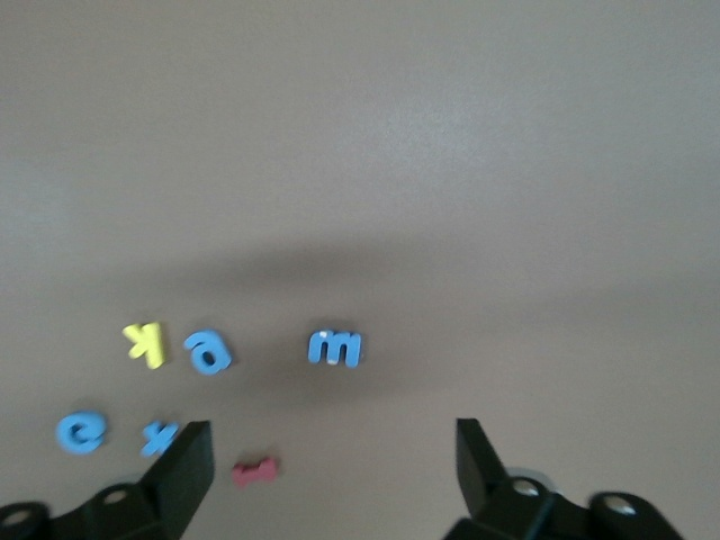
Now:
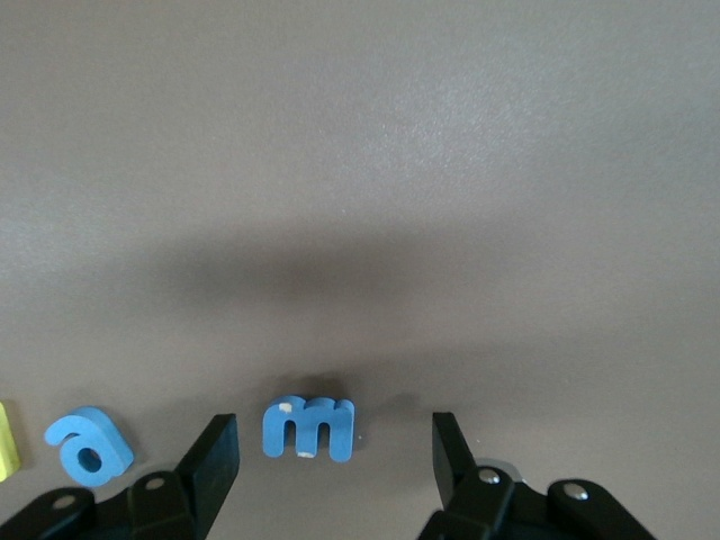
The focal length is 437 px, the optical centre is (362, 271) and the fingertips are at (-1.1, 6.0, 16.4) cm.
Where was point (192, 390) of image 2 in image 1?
[269, 324]
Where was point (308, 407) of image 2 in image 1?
[335, 334]
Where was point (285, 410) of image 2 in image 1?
[323, 335]
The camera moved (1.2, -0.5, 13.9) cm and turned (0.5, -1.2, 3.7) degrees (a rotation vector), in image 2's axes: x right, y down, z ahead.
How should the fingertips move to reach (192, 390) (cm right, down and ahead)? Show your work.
Match in image 1: (269, 324)
Lens distortion: small
Corrected for the turn = (269, 324) rotated by (-0.5, 1.2, -3.7) degrees = (282, 333)
Disparity in x = 282 - 192 = 90 px
Pixels from centre = 282 - 362 = -80 px
Depth = (focal length * move right - pixels from centre * move ahead) / disparity = (437 * 1.2 - (-80) * 13.9) / 90 = (524.4 - (-1112)) / 90 = 1636.4 / 90 = 18.2 cm
Right of the camera = (x - centre x) * depth / focal length = (192 - 362) * 18.2 / 437 = -7.1 cm
Down from the camera = (y - centre y) * depth / focal length = (390 - 271) * 18.2 / 437 = 5.0 cm
Offset = (right, down, depth) - fingertips = (-7.1, 5.0, 18.2) - (-1.1, 6.0, 16.4) = (-6.0, -1.0, 1.8) cm
Between the fingers? no
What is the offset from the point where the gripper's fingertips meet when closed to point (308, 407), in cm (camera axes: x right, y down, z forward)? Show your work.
Match in image 1: (335, 334)
Lens distortion: small
Corrected for the turn = (335, 334) rotated by (-0.5, 1.2, -3.7) degrees = (348, 339)
Disparity in y = 339 - 407 = -68 px
Pixels from centre = 339 - 271 = 68 px
Depth = (focal length * move down - pixels from centre * move ahead) / disparity = (437 * (-0.5) - 68 * 13.9) / (-68) = (-218.5 - 945.2) / (-68) = -1163.7 / (-68) = 17.1 cm
Right of the camera = (x - centre x) * depth / focal length = (308 - 362) * 17.1 / 437 = -2.1 cm
Down from the camera = (y - centre y) * depth / focal length = (407 - 271) * 17.1 / 437 = 5.3 cm
Offset = (right, down, depth) - fingertips = (-2.1, 5.3, 17.1) - (-1.1, 6.0, 16.4) = (-1.0, -0.7, 0.7) cm
Between the fingers? maybe
